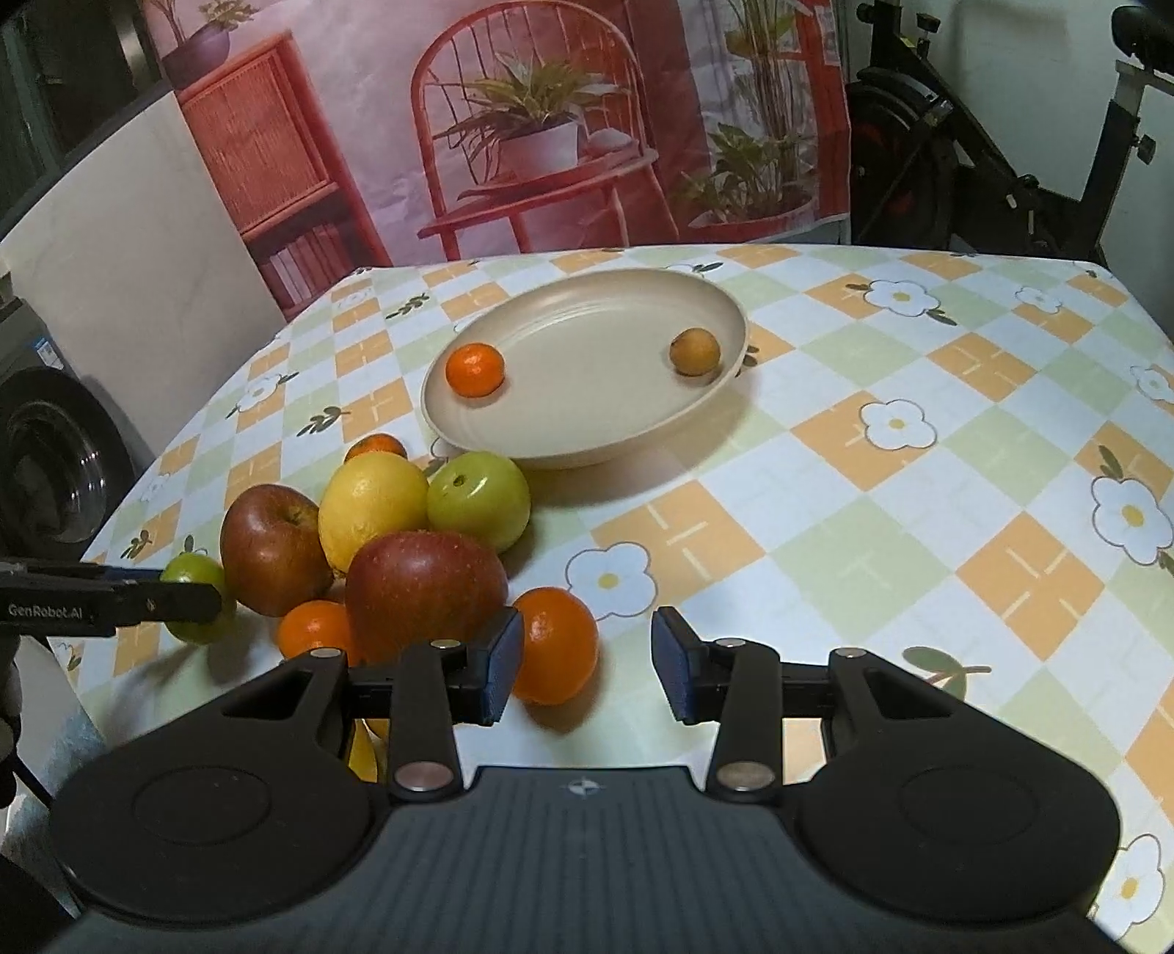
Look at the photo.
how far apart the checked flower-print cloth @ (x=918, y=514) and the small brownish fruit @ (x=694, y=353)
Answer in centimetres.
Around 14.5 cm

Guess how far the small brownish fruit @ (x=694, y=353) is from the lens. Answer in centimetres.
Around 28.8 cm

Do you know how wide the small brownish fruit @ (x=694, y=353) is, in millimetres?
Around 29 mm

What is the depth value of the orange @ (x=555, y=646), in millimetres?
Around 177 mm

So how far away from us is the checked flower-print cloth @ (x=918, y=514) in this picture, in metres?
Around 0.206 m

